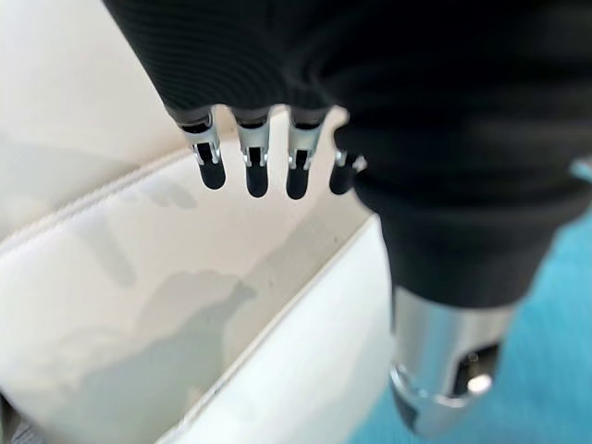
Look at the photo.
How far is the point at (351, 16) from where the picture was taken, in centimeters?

4.3 centimeters

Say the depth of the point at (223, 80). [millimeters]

78 millimeters

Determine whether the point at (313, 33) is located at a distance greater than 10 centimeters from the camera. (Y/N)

N

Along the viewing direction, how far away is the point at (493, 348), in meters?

0.066 meters

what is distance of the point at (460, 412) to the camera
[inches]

3.0 inches

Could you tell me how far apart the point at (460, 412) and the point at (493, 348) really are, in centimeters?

2.4 centimeters

